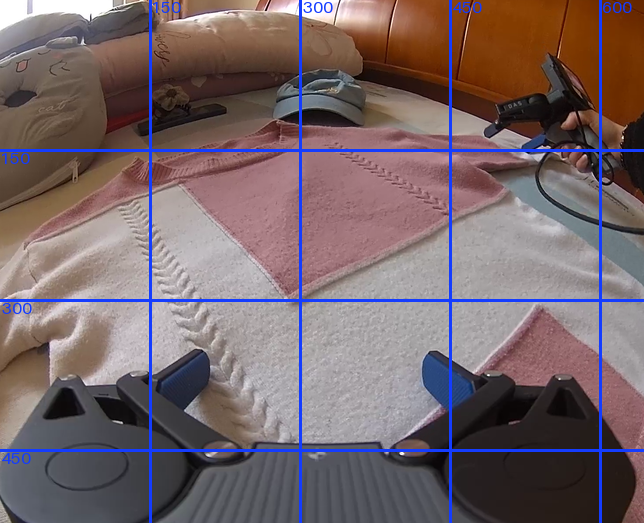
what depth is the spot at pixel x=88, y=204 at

10.7 in

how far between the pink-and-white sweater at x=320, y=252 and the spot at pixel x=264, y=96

22.6 in

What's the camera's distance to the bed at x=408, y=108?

25.6 in

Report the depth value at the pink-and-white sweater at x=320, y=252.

8.7 in

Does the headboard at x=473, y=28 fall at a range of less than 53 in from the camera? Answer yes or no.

yes

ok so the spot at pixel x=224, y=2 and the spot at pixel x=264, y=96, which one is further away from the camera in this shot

the spot at pixel x=224, y=2

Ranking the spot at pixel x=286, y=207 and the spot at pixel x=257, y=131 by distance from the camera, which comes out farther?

the spot at pixel x=257, y=131

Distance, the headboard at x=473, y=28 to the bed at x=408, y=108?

13.8 in

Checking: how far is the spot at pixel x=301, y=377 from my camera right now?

5.9 in

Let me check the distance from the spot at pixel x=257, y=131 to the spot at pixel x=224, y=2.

84.9 in

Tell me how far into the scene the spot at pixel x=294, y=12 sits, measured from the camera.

43.3 in

